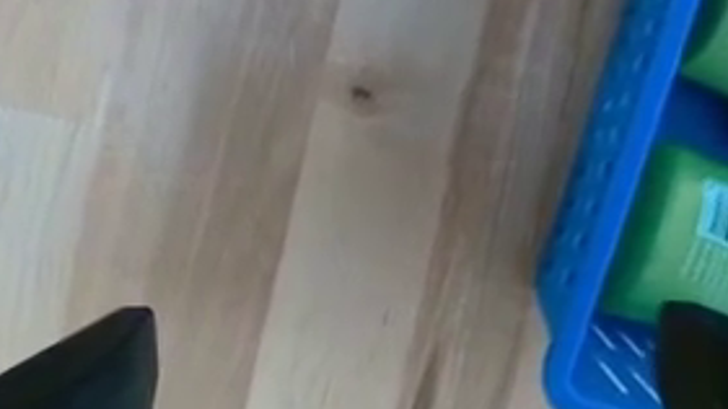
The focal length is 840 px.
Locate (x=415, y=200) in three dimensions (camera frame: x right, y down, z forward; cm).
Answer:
(1.1, -0.1, 19.0)

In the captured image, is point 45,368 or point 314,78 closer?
point 45,368

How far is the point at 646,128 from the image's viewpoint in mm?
136

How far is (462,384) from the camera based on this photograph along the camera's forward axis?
0.195 meters

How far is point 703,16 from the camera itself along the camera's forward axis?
0.572 feet

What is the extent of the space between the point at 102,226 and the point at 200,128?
0.099 ft

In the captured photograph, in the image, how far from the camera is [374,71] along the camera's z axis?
0.610 ft

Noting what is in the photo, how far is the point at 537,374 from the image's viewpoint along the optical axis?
19.7 centimetres

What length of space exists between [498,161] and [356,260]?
0.039 m

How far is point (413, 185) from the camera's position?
7.45 inches

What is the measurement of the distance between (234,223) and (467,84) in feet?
0.197

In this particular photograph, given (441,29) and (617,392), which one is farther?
(441,29)

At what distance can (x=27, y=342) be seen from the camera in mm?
182

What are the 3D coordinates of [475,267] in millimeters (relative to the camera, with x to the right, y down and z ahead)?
(25, 14, 193)

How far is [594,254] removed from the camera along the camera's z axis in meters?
0.136

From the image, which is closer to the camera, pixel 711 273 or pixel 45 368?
pixel 45 368
